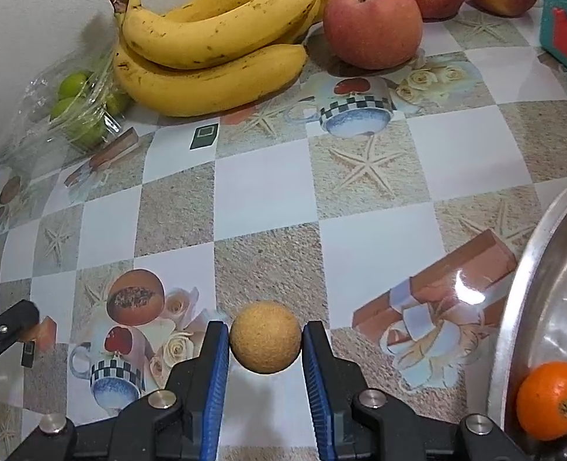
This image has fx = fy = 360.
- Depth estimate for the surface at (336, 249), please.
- 195 mm.
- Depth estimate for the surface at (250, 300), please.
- 200 mm.
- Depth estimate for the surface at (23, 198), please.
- 334 mm.
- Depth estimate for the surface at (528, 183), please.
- 173 mm.
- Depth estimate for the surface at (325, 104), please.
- 239 mm.
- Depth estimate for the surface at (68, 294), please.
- 249 mm.
